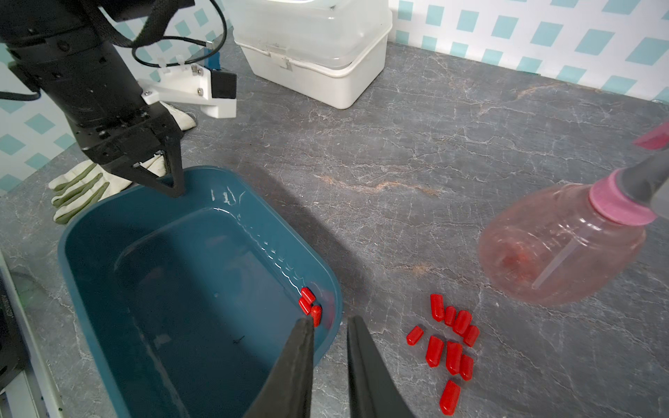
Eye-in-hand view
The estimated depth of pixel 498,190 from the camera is 11.7 in.
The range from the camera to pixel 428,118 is 14.7 in.
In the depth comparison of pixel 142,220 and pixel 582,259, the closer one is pixel 582,259.
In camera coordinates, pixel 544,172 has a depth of 11.9 in.
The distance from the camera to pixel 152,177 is 9.1 in.
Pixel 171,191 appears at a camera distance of 10.1 in.
